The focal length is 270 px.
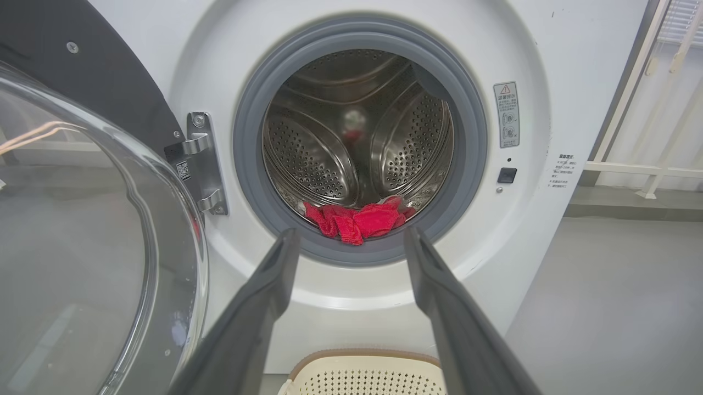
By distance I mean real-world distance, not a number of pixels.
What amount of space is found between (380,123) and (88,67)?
0.561 meters

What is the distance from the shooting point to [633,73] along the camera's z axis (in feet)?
3.594

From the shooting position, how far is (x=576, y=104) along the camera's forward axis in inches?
12.12

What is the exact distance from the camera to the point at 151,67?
0.277 metres

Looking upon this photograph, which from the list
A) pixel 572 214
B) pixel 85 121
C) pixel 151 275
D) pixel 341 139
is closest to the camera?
pixel 85 121

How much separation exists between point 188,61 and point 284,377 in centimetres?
57.3

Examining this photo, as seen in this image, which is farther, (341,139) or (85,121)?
(341,139)

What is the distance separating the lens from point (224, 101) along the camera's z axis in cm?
31.4

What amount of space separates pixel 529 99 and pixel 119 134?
398 mm

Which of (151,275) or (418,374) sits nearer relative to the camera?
(151,275)

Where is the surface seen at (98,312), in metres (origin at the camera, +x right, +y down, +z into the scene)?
(-0.215, 0.102, 0.216)

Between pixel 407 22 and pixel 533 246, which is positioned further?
pixel 533 246

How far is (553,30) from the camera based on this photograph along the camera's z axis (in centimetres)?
27.4

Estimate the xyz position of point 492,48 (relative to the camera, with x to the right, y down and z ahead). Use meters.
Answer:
(0.157, -0.160, 0.293)

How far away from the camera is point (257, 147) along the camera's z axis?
1.144ft

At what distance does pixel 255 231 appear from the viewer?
397 millimetres

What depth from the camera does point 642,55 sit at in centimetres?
106.6

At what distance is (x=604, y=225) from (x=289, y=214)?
1.442 meters

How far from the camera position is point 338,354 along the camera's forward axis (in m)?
0.457

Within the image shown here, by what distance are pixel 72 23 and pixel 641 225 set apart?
1.832m

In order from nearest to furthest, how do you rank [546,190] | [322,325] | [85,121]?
[85,121] < [546,190] < [322,325]

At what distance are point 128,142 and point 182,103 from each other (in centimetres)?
17.5

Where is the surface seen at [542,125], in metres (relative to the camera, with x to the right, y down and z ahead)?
(0.236, -0.082, 0.325)
